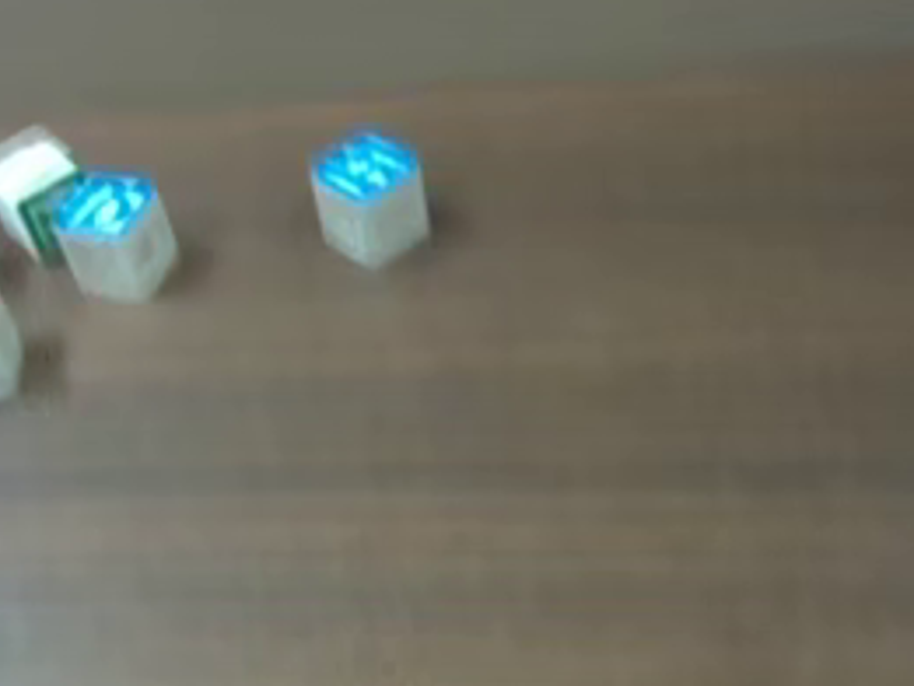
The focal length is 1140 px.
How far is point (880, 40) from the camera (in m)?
0.471
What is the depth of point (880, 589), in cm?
30.5
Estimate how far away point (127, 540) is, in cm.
34.8
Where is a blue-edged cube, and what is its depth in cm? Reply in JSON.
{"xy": [372, 204], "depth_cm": 40.3}
